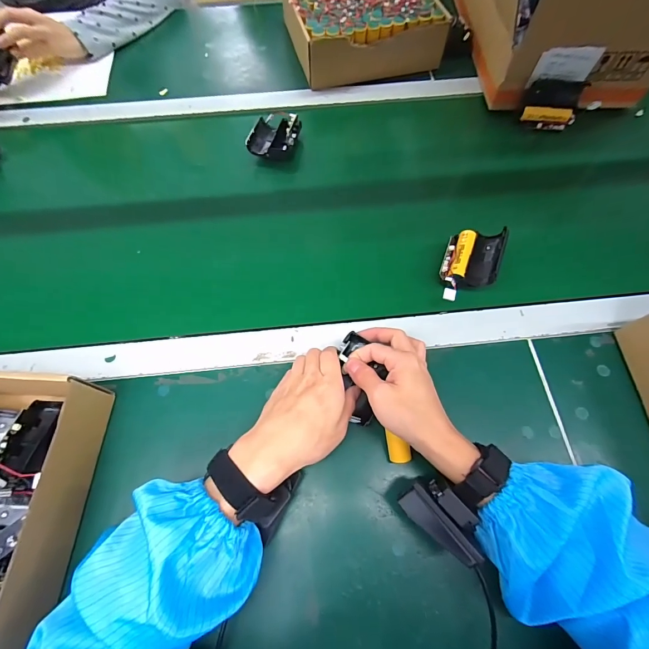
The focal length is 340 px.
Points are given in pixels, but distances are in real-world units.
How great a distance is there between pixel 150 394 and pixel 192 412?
52mm

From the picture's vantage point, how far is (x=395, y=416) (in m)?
0.293

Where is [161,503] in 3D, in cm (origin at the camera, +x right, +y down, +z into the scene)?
(-12.0, 13.1, 25.3)

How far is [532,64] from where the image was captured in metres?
0.504

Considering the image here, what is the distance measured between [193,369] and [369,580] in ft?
0.911

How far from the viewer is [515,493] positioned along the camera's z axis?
0.268 meters

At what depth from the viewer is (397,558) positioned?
31.6 centimetres

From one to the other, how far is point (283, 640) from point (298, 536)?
7.7 cm

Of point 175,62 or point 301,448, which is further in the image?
point 175,62

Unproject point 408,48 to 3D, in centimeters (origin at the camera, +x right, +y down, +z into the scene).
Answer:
(14.1, -46.1, 57.4)

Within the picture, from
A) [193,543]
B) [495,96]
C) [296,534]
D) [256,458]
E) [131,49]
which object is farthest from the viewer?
[131,49]

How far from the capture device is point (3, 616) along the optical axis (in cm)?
24.7

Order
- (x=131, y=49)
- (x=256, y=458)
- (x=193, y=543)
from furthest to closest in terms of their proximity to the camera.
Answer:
1. (x=131, y=49)
2. (x=256, y=458)
3. (x=193, y=543)

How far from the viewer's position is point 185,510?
0.252 meters

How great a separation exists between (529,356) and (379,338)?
0.177 metres

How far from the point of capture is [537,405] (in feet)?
1.233

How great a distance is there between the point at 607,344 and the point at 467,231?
8.13 inches

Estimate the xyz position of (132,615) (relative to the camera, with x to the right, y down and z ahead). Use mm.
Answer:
(-123, 185, 219)

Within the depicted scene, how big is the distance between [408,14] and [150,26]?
0.501 m

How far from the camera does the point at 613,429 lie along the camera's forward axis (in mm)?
363

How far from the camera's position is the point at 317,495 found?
339 mm

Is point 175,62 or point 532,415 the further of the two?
point 175,62

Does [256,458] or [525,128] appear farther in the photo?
[525,128]
